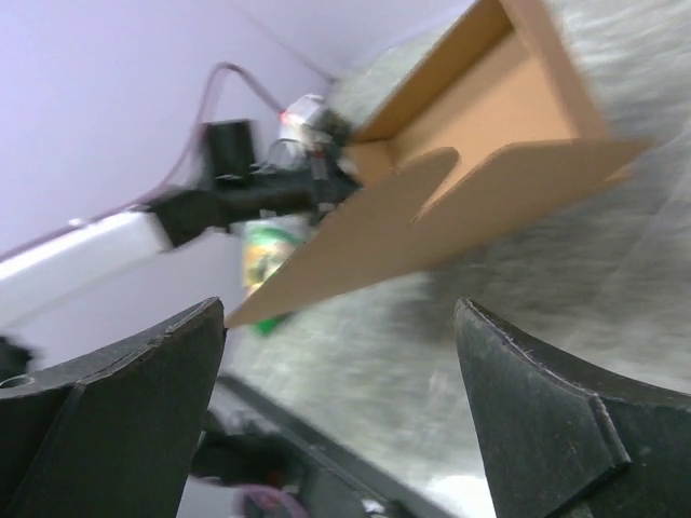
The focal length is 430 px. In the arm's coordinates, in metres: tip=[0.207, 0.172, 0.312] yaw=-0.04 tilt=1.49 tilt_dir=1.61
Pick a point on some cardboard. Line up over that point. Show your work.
Cardboard: pixel (498, 96)
Going straight down, the gripper lands at: (640, 429)
Gap right in the picture ≈ 0.006 m (measured parallel to the ground, though from here the point appears left of the landing spot)
Gap up in the picture ≈ 0.292 m
Picture right, in the arm's axes = (cos(yaw), sin(yaw)) = (cos(-0.04), sin(-0.04)) = (0.999, -0.040)
Picture up, in the arm's axes = (-sin(yaw), cos(yaw)) = (0.040, 0.999)
Move = gap right * picture right + gap up * picture up = 0.006 * (0.999, -0.040) + 0.292 * (0.040, 0.999) = (0.018, 0.291) m
New position = tip + move = (0.207, 0.172) + (0.018, 0.291) = (0.225, 0.463) m
Length of the move = sqrt(0.018^2 + 0.291^2) = 0.292 m
Lined up already (within 0.02 m)? 0.292 >= 0.02, so no
